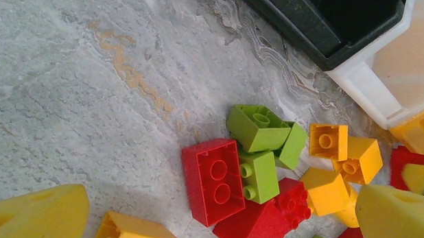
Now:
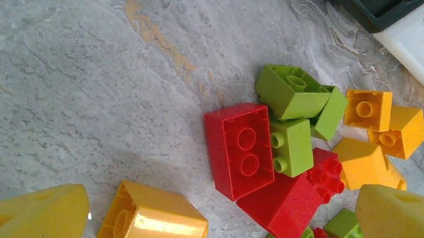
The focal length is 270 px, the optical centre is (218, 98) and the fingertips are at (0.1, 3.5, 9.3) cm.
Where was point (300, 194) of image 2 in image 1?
[268, 220]
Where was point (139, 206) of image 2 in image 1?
[123, 231]
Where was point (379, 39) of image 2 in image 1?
[332, 77]
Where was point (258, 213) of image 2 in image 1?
out of view
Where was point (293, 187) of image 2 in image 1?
[261, 213]
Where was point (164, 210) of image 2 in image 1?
[146, 235]
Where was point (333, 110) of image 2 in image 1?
[294, 143]
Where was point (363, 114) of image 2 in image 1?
[325, 146]
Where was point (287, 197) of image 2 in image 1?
[256, 223]
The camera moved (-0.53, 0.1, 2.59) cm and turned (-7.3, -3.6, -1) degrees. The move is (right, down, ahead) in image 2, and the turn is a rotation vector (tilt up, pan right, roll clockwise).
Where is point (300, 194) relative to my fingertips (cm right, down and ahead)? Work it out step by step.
Same point in image 1: (268, 220)
Lens distortion: small
Corrected for the turn = (268, 220) rotated by (7.3, 3.6, 1) degrees = (281, 183)
Disparity in x = 281 − 300 = -19 px
Pixels from centre = 281 − 218 = 63 px
Depth = (focal length × move right − pixels from centre × move ahead) / disparity = (270 × (-0.53) − 63 × 2.59) / (-19) = (-143.1 − 163.17) / (-19) = -306.27 / (-19) = 16.1 cm
Right of the camera = (x − centre x) × depth / focal length = (300 − 218) × 16.1 / 270 = 4.9 cm
Down from the camera = (y − centre y) × depth / focal length = (194 − 98) × 16.1 / 270 = 5.7 cm
From the fingertips = (right, down, depth) − fingertips = (4.9, 5.7, 16.1) − (0.1, 3.5, 9.3) = (4.8, 2.2, 6.8) cm
Is that point where the fingertips would close? no
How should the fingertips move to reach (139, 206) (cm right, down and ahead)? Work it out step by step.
Same point in image 1: (123, 231)
Lens distortion: small
Corrected for the turn = (123, 231) rotated by (7.3, 3.6, 1) degrees = (144, 187)
Disparity in y = 187 − 206 = -19 px
Pixels from centre = 187 − 98 = 89 px
Depth = (focal length × move down − pixels from centre × move ahead) / disparity = (270 × 0.1 − 89 × 2.59) / (-19) = (27 − 230.51) / (-19) = -203.51 / (-19) = 10.7 cm
Right of the camera = (x − centre x) × depth / focal length = (139 − 218) × 10.7 / 270 = -3.1 cm
Down from the camera = (y − centre y) × depth / focal length = (206 − 98) × 10.7 / 270 = 4.3 cm
From the fingertips = (right, down, depth) − fingertips = (-3.1, 4.3, 10.7) − (0.1, 3.5, 9.3) = (-3.2, 0.8, 1.4) cm
Is that point where the fingertips would close? maybe
